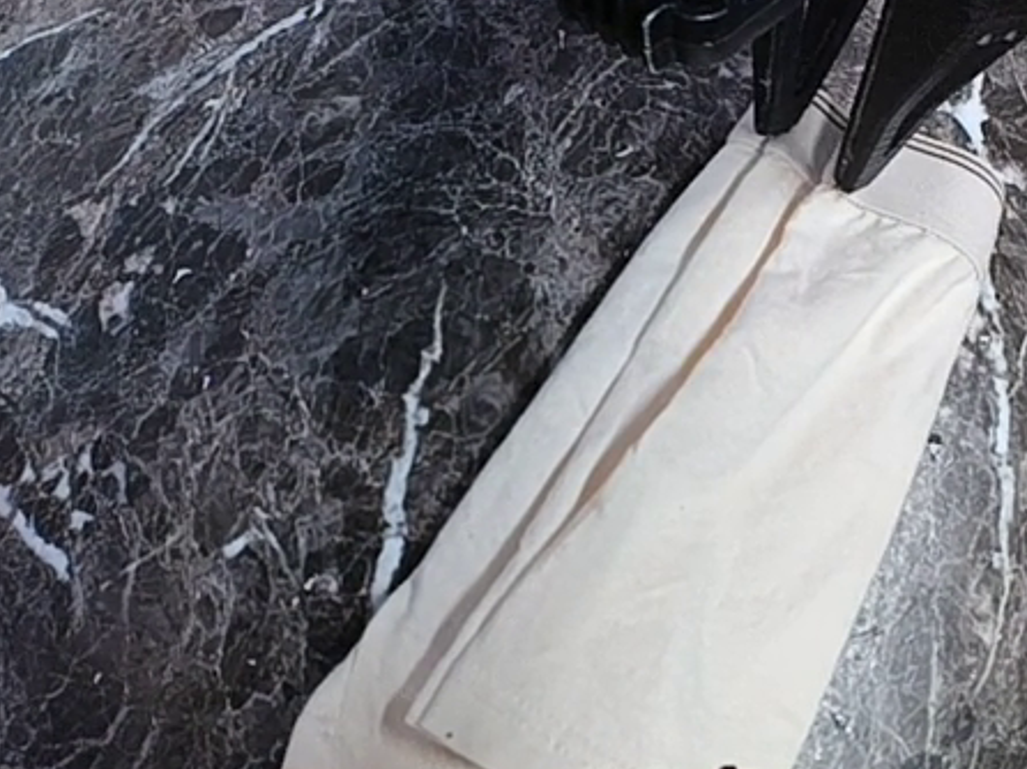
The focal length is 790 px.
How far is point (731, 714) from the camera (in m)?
0.167
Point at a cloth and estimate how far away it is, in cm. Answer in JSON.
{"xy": [620, 625], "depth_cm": 16.9}
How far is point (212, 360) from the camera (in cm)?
20.4
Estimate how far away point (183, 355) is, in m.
0.204
